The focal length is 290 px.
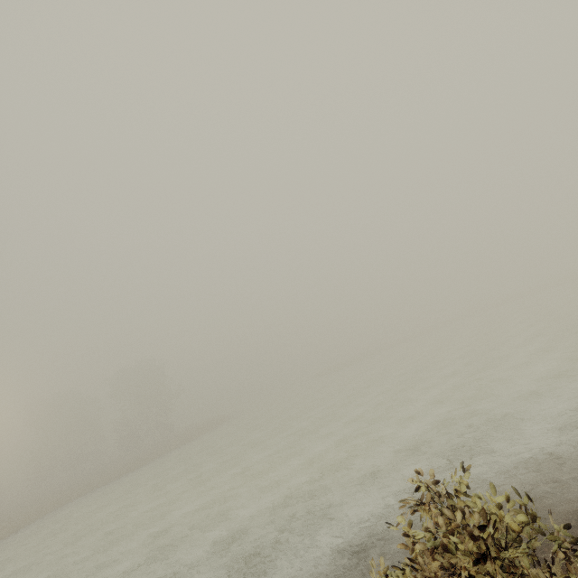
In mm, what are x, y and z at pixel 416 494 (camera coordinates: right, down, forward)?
(3600, 5787, 8141)

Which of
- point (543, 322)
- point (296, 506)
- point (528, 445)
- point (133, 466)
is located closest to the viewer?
point (528, 445)

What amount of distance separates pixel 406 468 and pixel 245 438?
20.7 metres

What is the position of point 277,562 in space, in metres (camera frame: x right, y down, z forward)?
(-0.30, 7.29, 7.71)

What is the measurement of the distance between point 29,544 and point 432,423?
2803 cm

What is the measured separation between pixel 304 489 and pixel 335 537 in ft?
13.8

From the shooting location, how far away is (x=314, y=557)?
23.9 feet

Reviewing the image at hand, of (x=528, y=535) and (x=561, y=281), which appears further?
(x=561, y=281)

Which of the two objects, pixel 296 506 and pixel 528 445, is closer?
pixel 528 445

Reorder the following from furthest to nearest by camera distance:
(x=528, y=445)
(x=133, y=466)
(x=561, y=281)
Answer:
1. (x=561, y=281)
2. (x=133, y=466)
3. (x=528, y=445)

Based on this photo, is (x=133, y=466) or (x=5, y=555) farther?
(x=133, y=466)

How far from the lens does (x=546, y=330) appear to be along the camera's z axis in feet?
76.2

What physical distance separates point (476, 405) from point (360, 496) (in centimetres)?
735

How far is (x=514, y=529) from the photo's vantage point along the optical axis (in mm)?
2791

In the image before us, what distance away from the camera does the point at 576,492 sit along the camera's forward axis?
596 cm

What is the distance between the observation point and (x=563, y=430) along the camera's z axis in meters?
8.41

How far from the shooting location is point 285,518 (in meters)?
9.86

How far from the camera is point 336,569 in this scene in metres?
6.57
